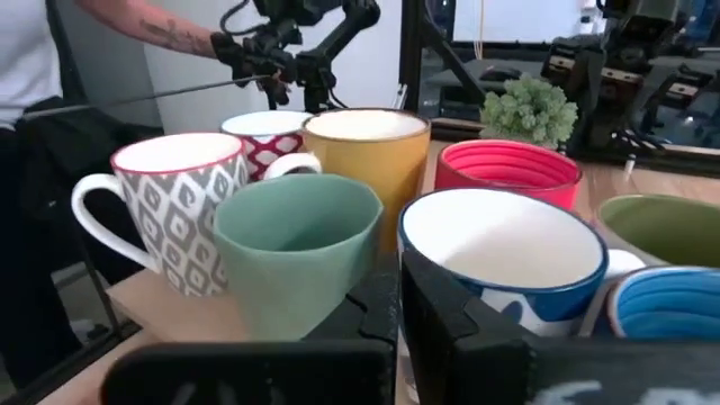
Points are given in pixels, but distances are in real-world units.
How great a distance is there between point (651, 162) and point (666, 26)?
0.923ft

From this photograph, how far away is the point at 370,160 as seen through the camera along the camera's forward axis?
22.3 centimetres

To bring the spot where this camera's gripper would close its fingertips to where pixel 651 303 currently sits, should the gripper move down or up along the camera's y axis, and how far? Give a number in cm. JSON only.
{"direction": "down", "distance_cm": 2.0}

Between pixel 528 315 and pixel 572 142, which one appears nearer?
pixel 528 315

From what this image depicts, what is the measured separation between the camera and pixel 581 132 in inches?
25.34

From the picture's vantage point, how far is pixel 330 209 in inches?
9.03

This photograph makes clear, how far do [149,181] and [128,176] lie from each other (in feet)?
0.044

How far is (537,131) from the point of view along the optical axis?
54.9cm

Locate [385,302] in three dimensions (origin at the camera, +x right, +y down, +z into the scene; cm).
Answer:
(0.4, 1.9, 7.2)

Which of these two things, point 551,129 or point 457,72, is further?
point 457,72

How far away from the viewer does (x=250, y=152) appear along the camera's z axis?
0.277 meters

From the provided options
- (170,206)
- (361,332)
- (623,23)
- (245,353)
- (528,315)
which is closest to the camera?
(245,353)

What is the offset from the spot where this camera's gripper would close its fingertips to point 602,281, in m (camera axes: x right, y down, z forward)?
(0.075, 0.010, 0.022)

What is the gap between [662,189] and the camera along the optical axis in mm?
551

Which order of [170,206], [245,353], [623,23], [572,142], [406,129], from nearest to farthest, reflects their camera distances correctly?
1. [245,353]
2. [170,206]
3. [406,129]
4. [623,23]
5. [572,142]

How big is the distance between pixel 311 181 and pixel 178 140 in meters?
0.116

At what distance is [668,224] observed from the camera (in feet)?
0.720

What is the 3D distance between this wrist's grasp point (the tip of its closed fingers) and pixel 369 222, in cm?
9.6

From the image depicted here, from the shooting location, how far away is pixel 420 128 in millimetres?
265

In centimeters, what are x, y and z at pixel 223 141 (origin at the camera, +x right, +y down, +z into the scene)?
(-10.6, -4.6, 26.7)

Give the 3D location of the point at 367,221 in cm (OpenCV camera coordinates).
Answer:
(0.0, 1.0, 20.6)

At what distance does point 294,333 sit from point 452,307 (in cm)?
12.7

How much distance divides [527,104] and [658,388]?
596 mm

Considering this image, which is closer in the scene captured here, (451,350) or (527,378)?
(527,378)

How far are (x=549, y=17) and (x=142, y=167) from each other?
3355mm

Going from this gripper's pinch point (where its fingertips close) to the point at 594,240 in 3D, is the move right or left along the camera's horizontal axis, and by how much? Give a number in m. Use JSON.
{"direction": "right", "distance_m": 0.083}

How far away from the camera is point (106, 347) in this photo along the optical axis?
0.935 feet
